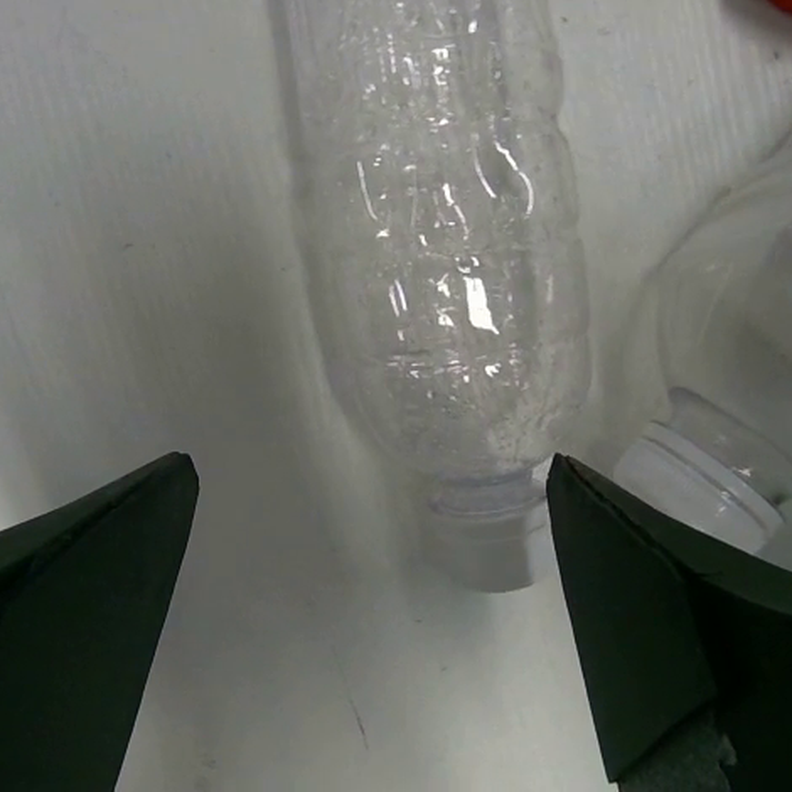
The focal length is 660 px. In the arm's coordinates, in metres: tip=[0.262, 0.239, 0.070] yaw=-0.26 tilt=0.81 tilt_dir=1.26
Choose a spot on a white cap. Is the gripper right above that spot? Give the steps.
White cap: at (664, 470)
Spot straight below the gripper: (368, 435)
Offset right in the image ≈ 0.071 m
Offset up in the image ≈ -0.001 m
Image right, in the arm's axes = (cos(yaw), sin(yaw)) = (cos(-0.26), sin(-0.26)) = (0.966, -0.257)
Image up, in the arm's axes = (-sin(yaw), cos(yaw)) = (0.257, 0.966)
Move = offset right * image right + offset up * image up = 0.071 * (0.966, -0.257) + (-0.001) * (0.257, 0.966) = (0.068, -0.019) m
Target = tip + move = (0.262, 0.239) + (0.068, -0.019) = (0.330, 0.220) m
Length of the move = sqrt(0.068^2 + (-0.019)^2) = 0.071 m
Lined up (within 0.02 m)? 0.071 >= 0.02, so no
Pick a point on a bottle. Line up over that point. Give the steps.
Bottle: at (437, 164)
Spot straight below the gripper: (368, 435)
Offset right in the image ≈ 0.020 m
Offset up in the image ≈ 0.083 m
Image right, in the arm's axes = (cos(yaw), sin(yaw)) = (cos(-0.26), sin(-0.26)) = (0.966, -0.257)
Image up, in the arm's axes = (-sin(yaw), cos(yaw)) = (0.257, 0.966)
Move = offset right * image right + offset up * image up = 0.020 * (0.966, -0.257) + 0.083 * (0.257, 0.966) = (0.041, 0.075) m
Target = tip + move = (0.262, 0.239) + (0.041, 0.075) = (0.303, 0.314) m
Length of the move = sqrt(0.041^2 + 0.075^2) = 0.085 m
Lined up before moving (within 0.02 m)? 0.085 >= 0.02, so no
